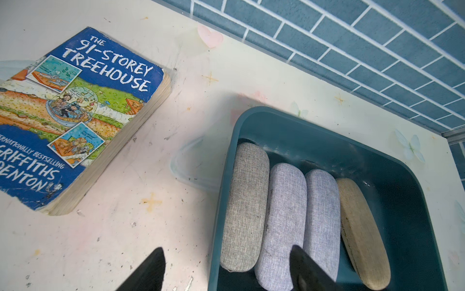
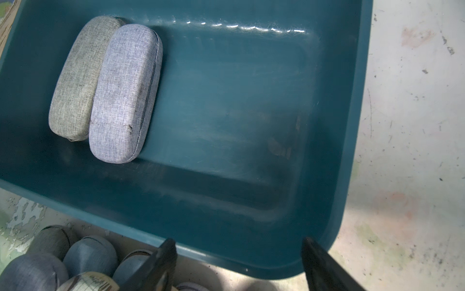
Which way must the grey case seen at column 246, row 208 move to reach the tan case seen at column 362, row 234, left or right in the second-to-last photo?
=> right
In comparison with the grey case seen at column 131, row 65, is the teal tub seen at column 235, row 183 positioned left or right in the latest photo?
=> right
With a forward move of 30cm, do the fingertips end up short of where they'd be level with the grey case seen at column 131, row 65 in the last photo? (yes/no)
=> no
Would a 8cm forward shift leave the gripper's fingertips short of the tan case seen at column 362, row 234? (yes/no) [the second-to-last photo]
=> yes
